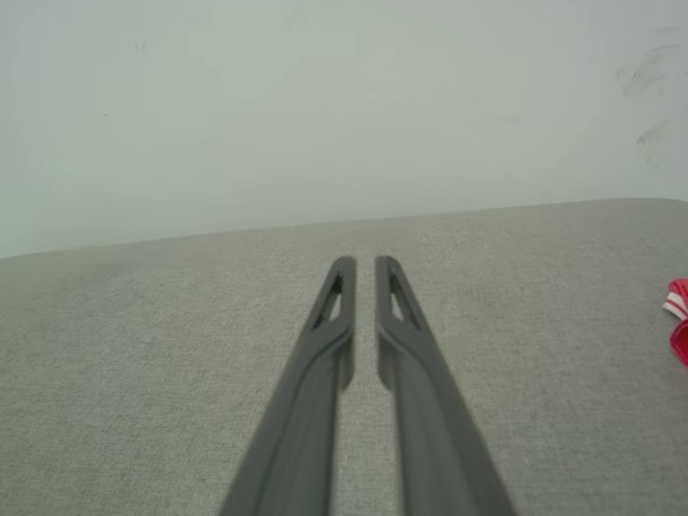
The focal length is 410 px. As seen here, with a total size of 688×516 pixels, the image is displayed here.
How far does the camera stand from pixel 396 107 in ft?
1.984

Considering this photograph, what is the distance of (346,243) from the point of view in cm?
44.4

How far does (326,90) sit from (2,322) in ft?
1.604

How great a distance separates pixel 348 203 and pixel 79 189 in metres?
0.509

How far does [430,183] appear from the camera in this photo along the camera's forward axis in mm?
654

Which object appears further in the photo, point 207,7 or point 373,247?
point 207,7

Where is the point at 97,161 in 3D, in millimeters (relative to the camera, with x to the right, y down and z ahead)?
(-440, -172, 731)

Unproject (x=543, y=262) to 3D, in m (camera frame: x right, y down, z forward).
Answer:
(0.175, 0.004, 0.352)

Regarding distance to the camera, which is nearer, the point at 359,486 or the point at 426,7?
the point at 359,486

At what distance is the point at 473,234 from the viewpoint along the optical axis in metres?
0.418

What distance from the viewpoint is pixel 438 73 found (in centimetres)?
57.2

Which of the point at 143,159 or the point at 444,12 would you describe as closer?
the point at 444,12

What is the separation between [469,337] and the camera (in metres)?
0.284

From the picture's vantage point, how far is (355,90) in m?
0.602

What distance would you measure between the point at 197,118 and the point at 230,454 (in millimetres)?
571

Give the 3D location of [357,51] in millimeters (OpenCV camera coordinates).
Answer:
(19, -297, 575)

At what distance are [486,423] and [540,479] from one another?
3.7cm

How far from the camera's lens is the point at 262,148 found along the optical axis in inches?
26.33

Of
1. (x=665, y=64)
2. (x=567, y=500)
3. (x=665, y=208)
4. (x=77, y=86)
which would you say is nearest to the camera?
(x=567, y=500)

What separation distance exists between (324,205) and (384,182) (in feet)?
0.366

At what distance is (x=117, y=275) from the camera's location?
0.467 m

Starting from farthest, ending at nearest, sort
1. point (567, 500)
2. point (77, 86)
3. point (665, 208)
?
1. point (77, 86)
2. point (665, 208)
3. point (567, 500)

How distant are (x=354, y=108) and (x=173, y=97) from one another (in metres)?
0.293
